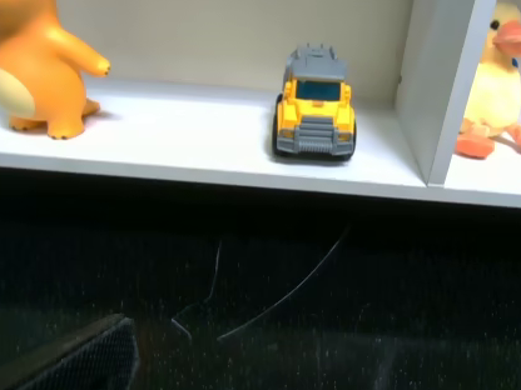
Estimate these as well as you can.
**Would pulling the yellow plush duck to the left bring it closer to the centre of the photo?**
yes

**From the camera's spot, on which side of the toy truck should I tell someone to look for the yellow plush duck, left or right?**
right

